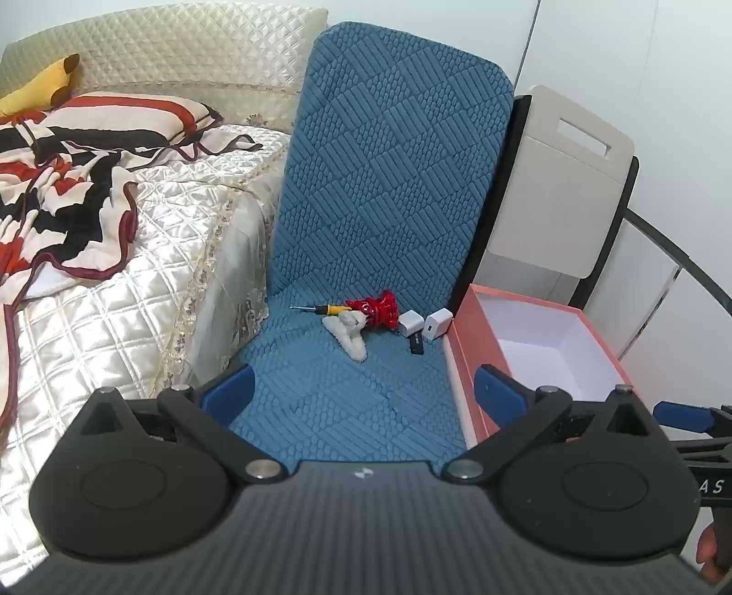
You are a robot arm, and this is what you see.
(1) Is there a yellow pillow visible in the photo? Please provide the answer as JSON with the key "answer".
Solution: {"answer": "yes"}
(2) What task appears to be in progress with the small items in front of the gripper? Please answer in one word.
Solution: Sorting
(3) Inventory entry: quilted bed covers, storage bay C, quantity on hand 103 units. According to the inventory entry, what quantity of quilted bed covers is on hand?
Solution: The quantity on hand is 103 units.
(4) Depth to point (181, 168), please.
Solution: 67.1 cm
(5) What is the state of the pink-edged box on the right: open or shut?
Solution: Open
